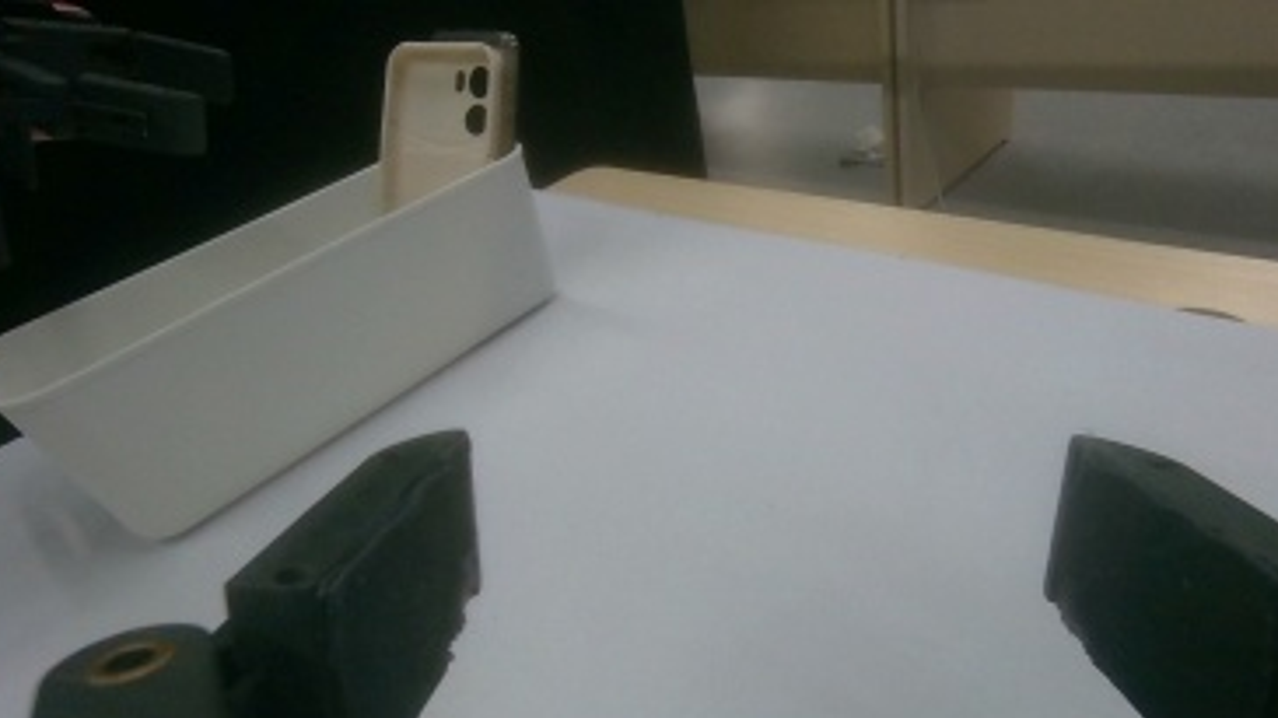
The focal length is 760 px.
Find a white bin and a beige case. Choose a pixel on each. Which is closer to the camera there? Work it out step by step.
White bin: pixel (176, 383), depth ≈ 34.0 cm
Beige case: pixel (449, 89), depth ≈ 45.8 cm
Compare the depths: 34.0 < 45.8
Closer to the camera: white bin
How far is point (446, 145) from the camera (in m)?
0.46
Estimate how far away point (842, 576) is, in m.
0.28
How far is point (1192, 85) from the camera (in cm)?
140.2
